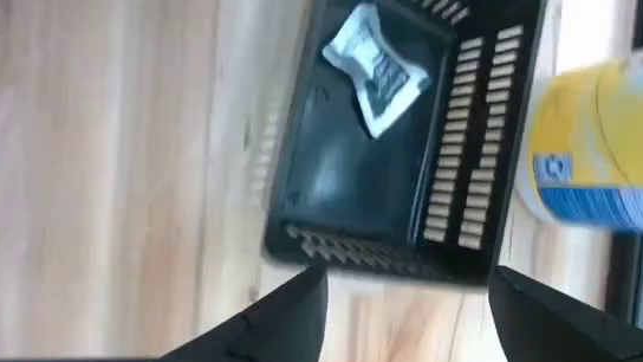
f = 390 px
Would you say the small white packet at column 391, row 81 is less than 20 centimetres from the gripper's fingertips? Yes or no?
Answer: yes
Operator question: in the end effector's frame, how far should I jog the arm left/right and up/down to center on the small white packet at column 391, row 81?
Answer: left 0.1 centimetres and up 5.1 centimetres
